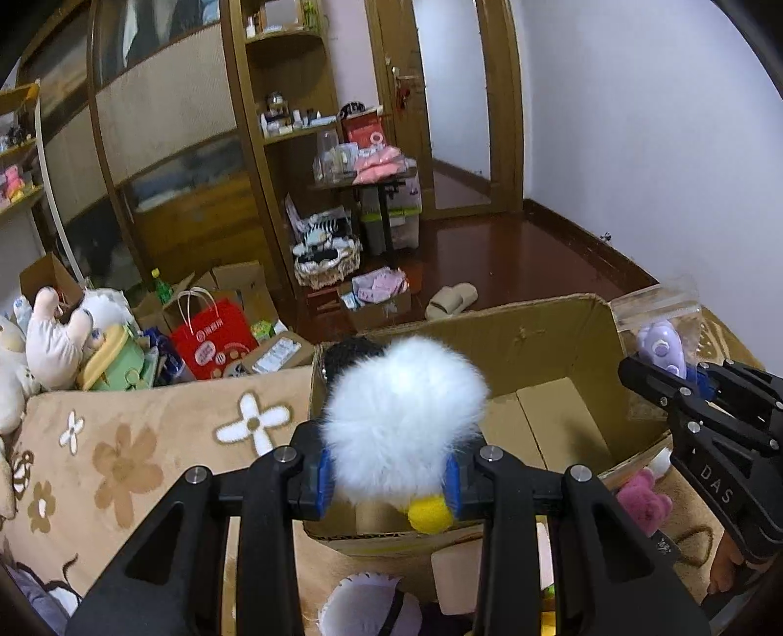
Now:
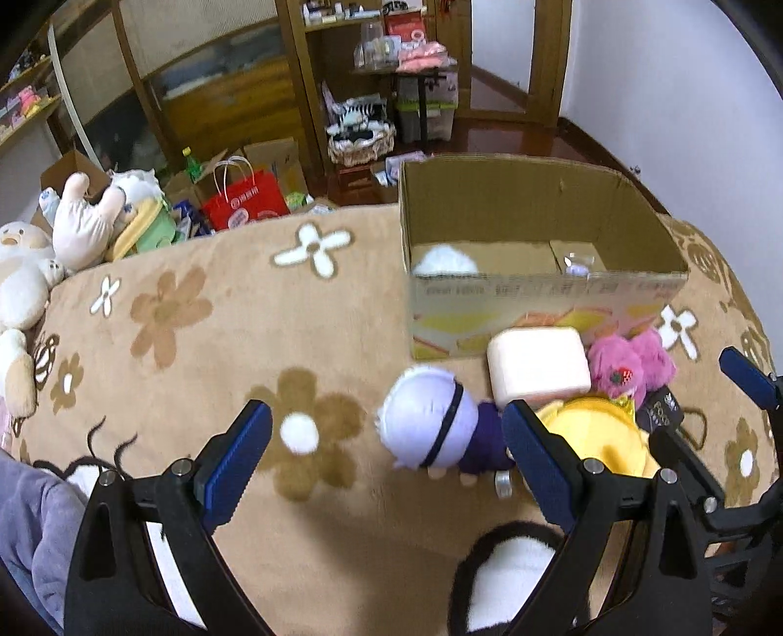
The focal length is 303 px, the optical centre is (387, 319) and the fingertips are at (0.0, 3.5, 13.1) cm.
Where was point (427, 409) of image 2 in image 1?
[358, 628]
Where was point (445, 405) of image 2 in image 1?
[378, 625]
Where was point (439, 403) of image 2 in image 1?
[372, 624]
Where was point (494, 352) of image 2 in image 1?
[436, 563]
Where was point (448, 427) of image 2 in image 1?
out of view
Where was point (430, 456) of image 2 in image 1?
out of view
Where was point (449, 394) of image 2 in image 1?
[384, 614]
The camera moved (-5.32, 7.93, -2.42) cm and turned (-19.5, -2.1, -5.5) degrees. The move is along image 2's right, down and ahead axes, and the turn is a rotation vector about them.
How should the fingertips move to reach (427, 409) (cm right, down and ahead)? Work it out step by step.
In image 1: (358, 628)
Lens distortion: too large to triangulate
Estimated depth ≈ 18.9 cm
Right of the camera ≈ 2.6 cm
Down from the camera ≈ 5.8 cm
From the fingertips = (right, down, depth) - fingertips = (2.6, 5.8, 18.9) - (0.0, 3.5, 13.1) = (2.6, 2.3, 5.8) cm
Would closing now pinch that exact spot? no
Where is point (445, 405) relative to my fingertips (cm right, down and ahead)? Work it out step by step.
In image 1: (378, 625)
Lens distortion: too large to triangulate
Estimated depth ≈ 18.9 cm
Right of the camera ≈ 3.7 cm
Down from the camera ≈ 5.6 cm
From the fingertips = (right, down, depth) - fingertips = (3.7, 5.6, 18.9) - (0.0, 3.5, 13.1) = (3.7, 2.1, 5.8) cm
Would closing now pinch that exact spot? no
